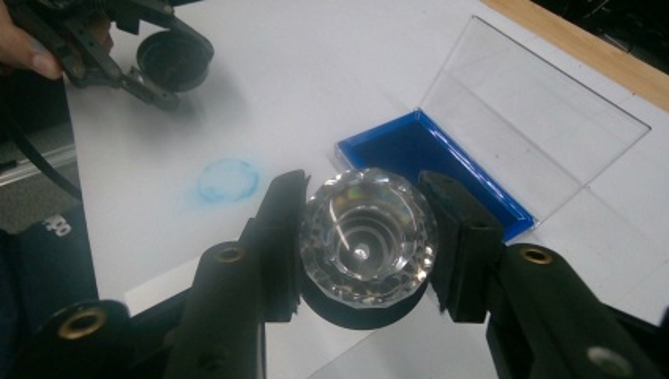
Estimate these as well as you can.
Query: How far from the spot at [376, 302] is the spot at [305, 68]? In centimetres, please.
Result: 32.4 centimetres
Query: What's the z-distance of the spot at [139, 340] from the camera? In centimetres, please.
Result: 6.1 centimetres
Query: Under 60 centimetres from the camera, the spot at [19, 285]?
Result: yes
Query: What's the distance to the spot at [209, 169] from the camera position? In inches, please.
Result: 11.1 inches
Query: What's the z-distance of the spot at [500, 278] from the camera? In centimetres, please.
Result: 7.2 centimetres
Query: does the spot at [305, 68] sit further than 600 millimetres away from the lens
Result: no
